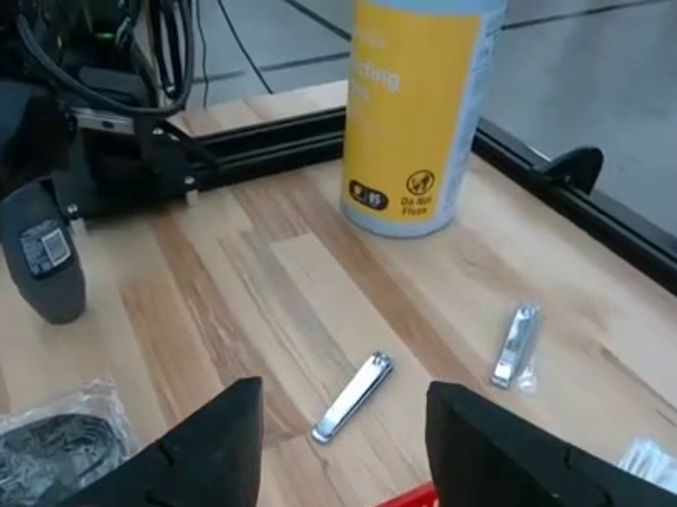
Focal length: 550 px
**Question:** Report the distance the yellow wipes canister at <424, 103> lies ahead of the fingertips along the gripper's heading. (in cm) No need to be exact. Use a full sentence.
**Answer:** Depth-wise, along the approach, the yellow wipes canister at <424, 103> lies in front of the fingers by 33 centimetres.

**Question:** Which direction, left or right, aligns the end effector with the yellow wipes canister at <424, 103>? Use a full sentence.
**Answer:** To line up with the yellow wipes canister at <424, 103>, the gripper must shift right.

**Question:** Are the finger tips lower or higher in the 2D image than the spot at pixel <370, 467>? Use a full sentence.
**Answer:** In the 2D image, the finger tips appear higher than the spot at pixel <370, 467>.

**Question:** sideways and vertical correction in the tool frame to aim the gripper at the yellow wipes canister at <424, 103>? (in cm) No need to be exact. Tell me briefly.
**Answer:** Move 9 centimetres right and 5 centimetres up.

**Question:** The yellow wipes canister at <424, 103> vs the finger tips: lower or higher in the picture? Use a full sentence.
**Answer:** The yellow wipes canister at <424, 103> is higher in the picture.

